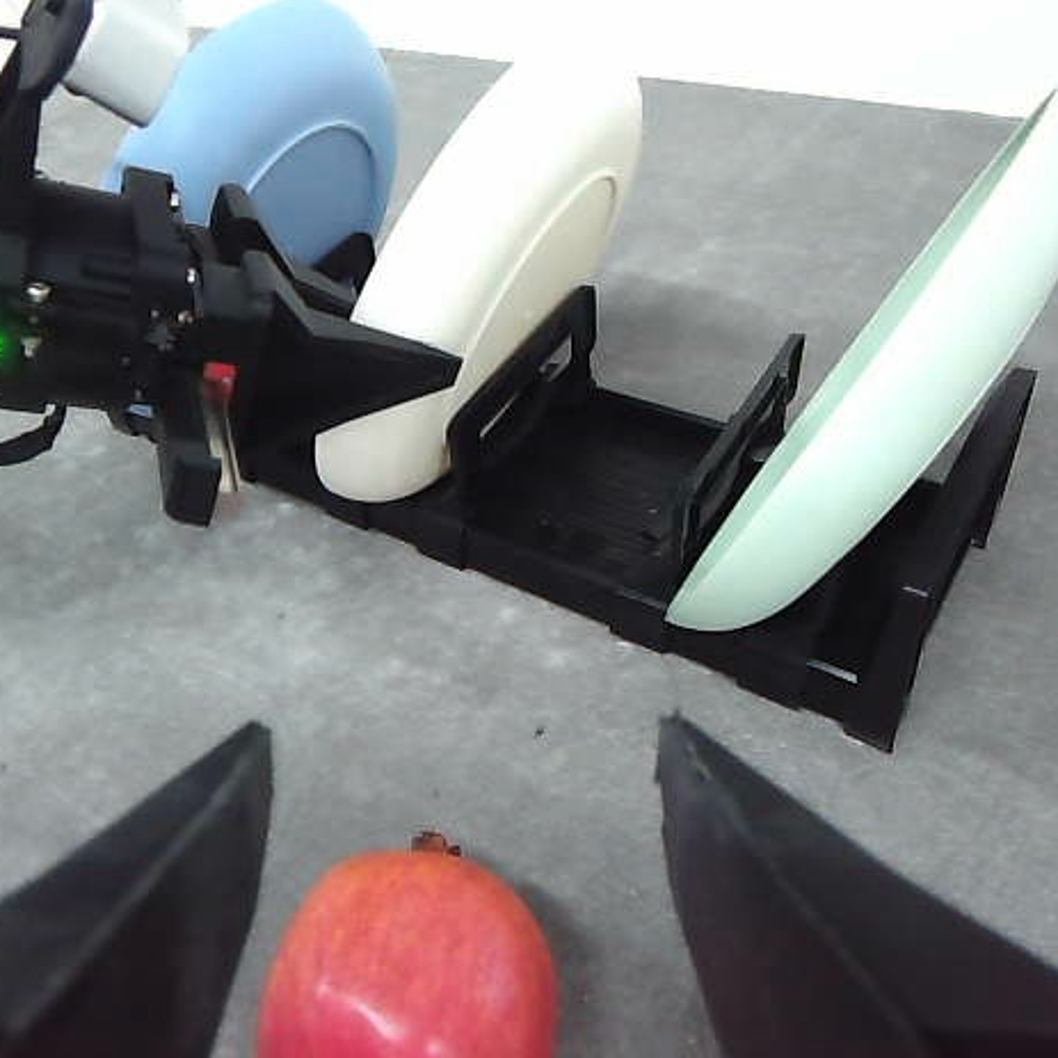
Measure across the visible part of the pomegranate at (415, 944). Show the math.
True span ≈ 6.9 cm
Opposite edges: (282, 944), (549, 944)
Span in the image = 549 - 282 = 267 px
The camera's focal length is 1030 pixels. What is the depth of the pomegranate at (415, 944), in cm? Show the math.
Distance from the camera = focal length · true span / span in the image = 1030 · 6.9 / 267 = 26.6 cm
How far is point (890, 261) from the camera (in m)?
0.545
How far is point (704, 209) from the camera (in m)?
0.609
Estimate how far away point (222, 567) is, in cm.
45.2
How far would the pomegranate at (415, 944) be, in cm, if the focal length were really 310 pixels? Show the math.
Distance from the camera = focal length · true span / span in the image = 310 · 6.9 / 267 = 8.0 cm
